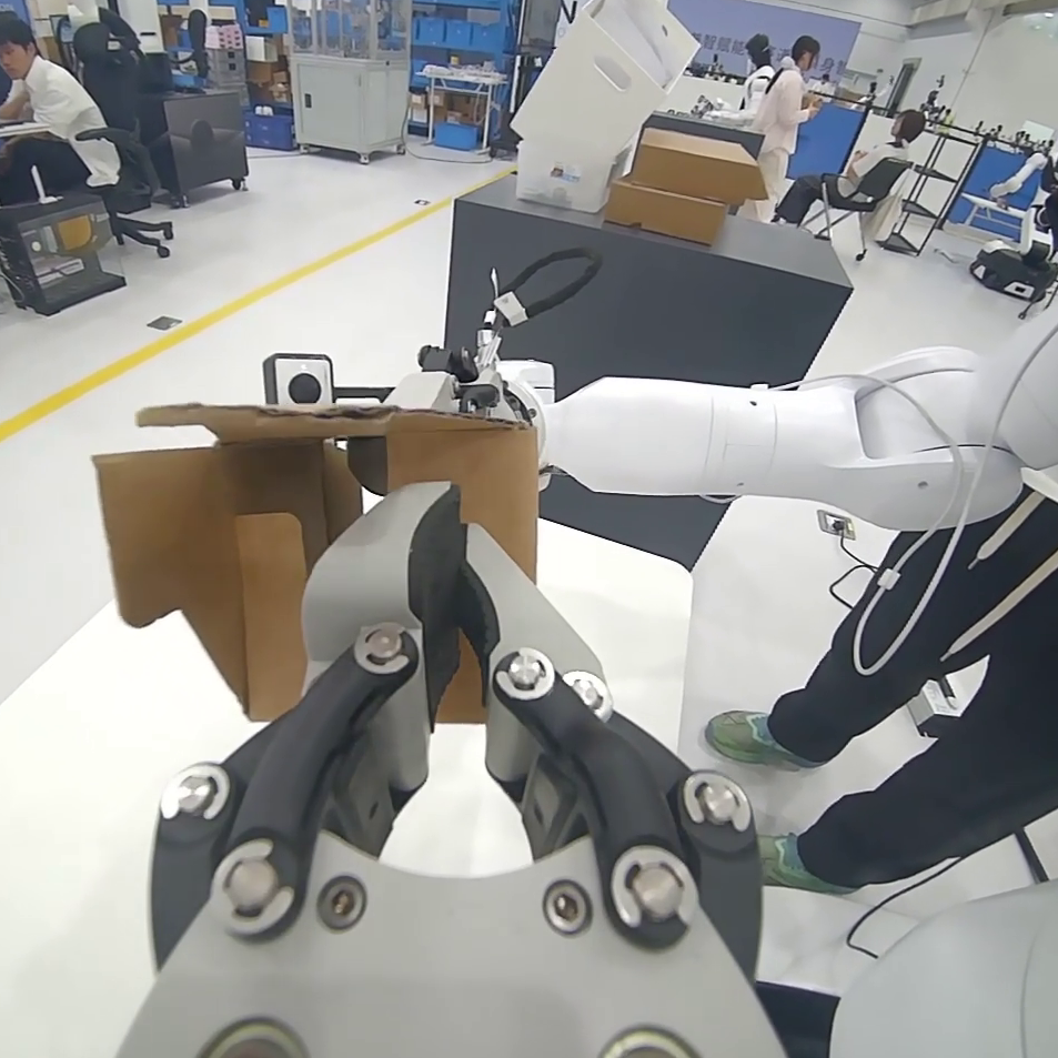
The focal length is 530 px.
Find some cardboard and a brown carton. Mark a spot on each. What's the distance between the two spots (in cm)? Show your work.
Cardboard: at (662, 211), depth ≈ 95.5 cm
Brown carton: at (676, 162), depth ≈ 91.4 cm
Gap across the image ≈ 6.8 cm
Depth gap = 95.5 - 91.4 = 4.1 cm
Distance = sqrt(gap across the image^2 + depth gap^2) = sqrt(6.8^2 + 4.1^2) = 7.9 cm
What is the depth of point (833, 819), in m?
0.924
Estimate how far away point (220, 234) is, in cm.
337.1
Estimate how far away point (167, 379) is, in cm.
210.2
